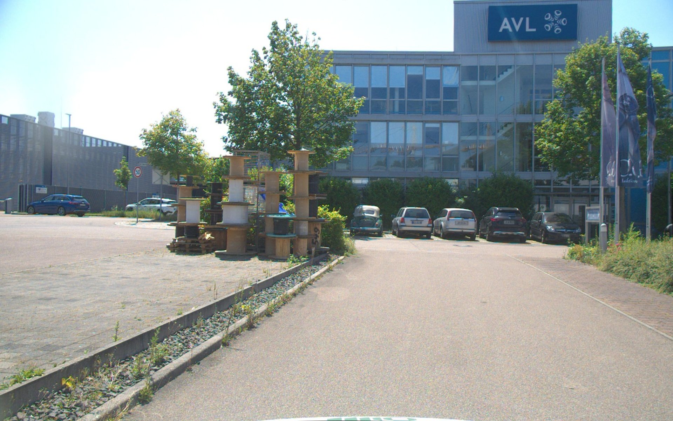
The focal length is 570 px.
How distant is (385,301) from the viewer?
30.7 ft

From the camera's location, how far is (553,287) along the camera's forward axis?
36.7 feet

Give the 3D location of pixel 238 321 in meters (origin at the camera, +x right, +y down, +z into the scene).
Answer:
(-1.32, 1.37, 7.17)

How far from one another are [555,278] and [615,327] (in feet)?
17.3

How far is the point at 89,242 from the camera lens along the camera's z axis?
18.4m

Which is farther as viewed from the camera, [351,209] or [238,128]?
[351,209]

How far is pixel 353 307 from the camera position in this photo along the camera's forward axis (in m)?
8.88

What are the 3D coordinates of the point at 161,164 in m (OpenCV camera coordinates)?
(-11.45, -2.57, 35.84)

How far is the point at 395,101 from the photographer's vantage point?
1523 inches

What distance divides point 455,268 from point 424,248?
725 cm

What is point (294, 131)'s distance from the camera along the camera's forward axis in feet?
91.8

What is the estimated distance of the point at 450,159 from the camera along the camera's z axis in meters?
37.9

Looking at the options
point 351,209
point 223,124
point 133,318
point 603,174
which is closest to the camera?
point 133,318

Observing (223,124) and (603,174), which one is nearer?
(603,174)

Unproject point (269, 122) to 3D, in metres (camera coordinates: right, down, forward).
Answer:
(-3.60, -4.00, 28.03)

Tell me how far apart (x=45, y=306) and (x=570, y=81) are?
27810 millimetres

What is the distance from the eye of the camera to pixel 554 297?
32.9 ft

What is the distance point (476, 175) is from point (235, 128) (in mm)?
16981

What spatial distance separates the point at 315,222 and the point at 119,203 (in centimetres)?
3966

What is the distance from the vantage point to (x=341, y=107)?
29.5 metres

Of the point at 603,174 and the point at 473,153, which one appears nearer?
the point at 603,174

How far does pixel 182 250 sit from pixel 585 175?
24318 millimetres

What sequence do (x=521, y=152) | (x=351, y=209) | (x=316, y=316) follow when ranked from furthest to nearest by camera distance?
(x=521, y=152)
(x=351, y=209)
(x=316, y=316)
